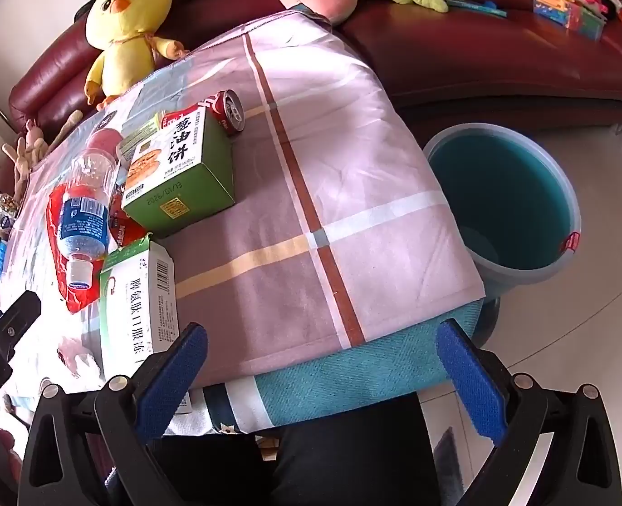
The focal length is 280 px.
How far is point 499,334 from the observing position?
570mm

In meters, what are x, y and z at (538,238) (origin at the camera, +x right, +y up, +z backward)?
(0.350, 0.020, -0.324)

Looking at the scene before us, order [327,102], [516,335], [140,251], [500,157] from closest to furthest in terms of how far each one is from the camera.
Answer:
[140,251] < [327,102] < [500,157] < [516,335]

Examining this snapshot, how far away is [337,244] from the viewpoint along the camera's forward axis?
8.48 inches

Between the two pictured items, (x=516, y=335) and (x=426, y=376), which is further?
(x=516, y=335)

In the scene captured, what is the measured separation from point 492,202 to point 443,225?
0.981 ft

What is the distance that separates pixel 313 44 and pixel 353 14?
0.476 m

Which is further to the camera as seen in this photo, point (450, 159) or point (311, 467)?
point (450, 159)

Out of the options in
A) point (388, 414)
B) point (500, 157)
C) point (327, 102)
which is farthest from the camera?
point (500, 157)

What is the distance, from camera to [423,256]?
195mm

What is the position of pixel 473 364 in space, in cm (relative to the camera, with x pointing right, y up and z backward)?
(5.2, -3.6, -7.3)

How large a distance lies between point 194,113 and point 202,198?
0.098 meters

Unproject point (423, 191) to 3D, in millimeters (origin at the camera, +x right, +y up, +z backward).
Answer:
(94, 51, -217)

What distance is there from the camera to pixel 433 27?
1.610ft

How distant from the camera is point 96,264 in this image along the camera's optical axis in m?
0.237

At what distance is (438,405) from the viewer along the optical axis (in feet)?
1.792

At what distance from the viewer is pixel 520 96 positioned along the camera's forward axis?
52.0cm

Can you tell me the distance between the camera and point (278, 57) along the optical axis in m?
0.364

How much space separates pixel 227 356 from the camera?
194mm

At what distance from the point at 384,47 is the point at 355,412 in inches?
26.86

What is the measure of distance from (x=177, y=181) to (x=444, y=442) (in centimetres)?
73.3
